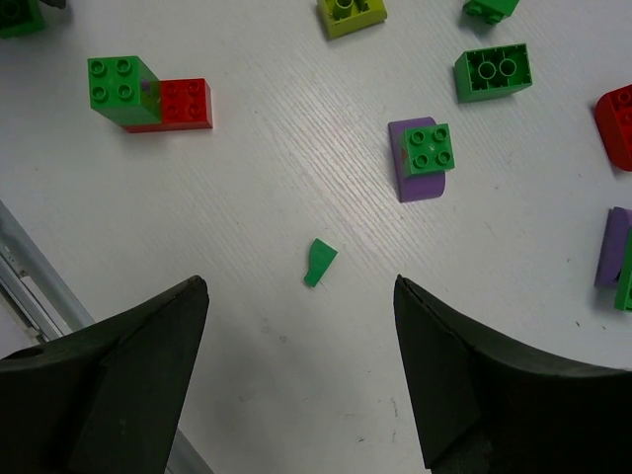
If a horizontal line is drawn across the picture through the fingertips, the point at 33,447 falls below it.
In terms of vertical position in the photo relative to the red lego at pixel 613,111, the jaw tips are further down.
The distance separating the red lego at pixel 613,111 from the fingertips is 29.6cm.
